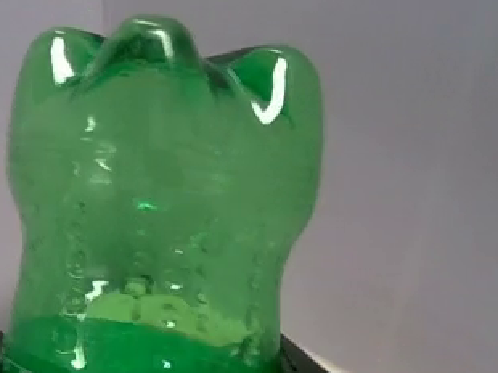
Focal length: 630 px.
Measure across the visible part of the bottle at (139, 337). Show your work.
Actual span ≈ 5.5 cm
Edge pixels: (8, 330), (278, 345)
Span in the image = √((278 - 8)² + (345 - 330)²) = 270 px
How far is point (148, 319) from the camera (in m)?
0.117
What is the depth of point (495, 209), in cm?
36.6
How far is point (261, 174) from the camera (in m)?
0.123
